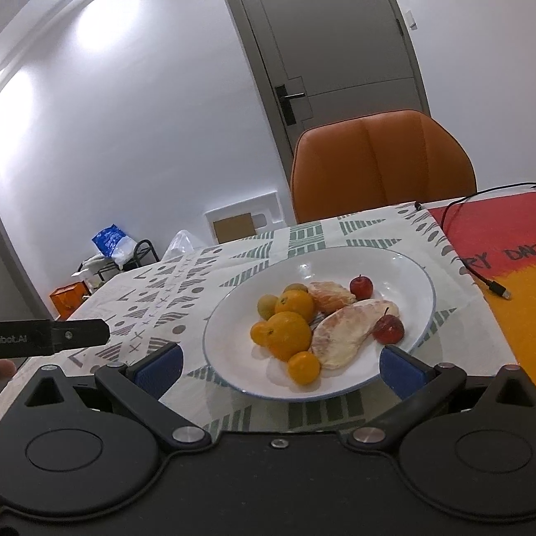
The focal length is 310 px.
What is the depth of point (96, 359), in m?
0.35
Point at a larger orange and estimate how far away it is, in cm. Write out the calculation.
Position in the image: (287, 337)
Opposite edges: (265, 346), (306, 323)
Apparent size = √((306 − 265)² + (346 − 323)²) = 47 px
Physical size ≈ 3.8 cm
Distance from the camera = focal length × physical size / apparent size = 310 × 3.8 / 47 = 25.1 cm
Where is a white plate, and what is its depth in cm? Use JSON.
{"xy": [400, 280], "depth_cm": 27.3}
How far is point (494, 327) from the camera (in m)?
0.20
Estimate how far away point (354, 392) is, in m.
0.21
